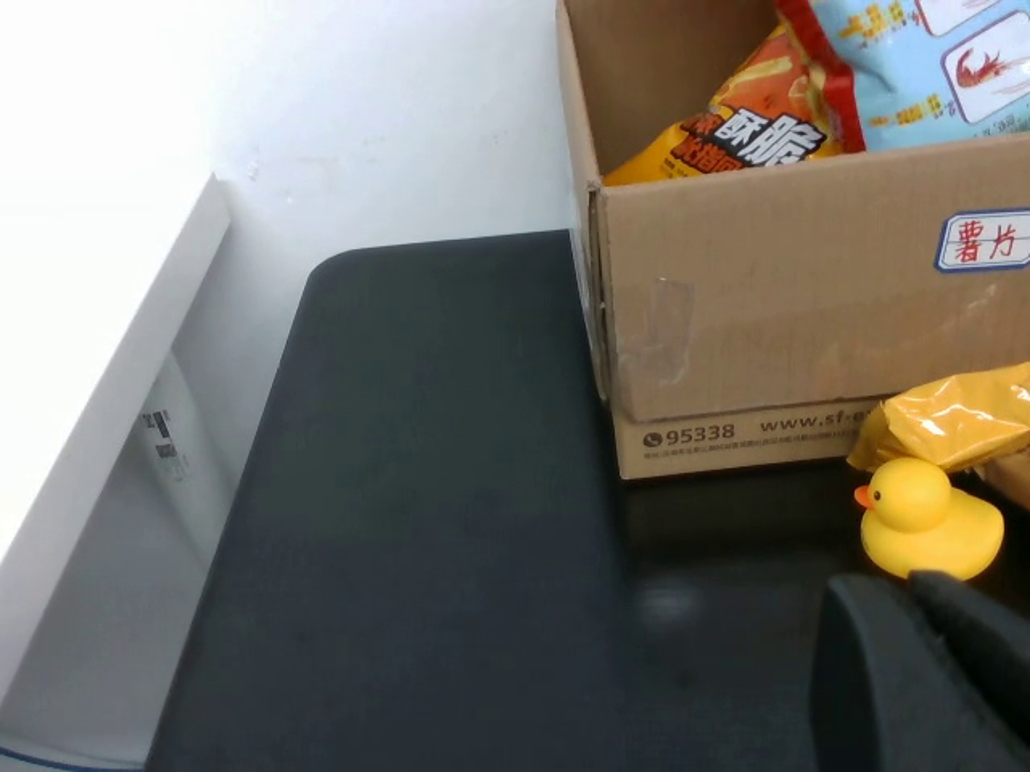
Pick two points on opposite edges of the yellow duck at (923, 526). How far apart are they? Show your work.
Actual span ≈ 4.0 cm
Opposite edges: (892, 571), (951, 487)
Span in pixels = √((951 − 892)² + (571 − 487)²) = 103 px
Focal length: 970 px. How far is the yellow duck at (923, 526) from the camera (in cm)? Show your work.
Distance = focal length × actual span / span in pixels = 970 × 4.0 / 103 = 37.7 cm
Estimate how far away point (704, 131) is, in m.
0.516
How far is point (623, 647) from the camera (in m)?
0.370
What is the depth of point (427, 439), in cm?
48.3
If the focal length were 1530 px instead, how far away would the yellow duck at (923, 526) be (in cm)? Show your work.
Distance = focal length × actual span / span in pixels = 1530 × 4.0 / 103 = 59.4 cm
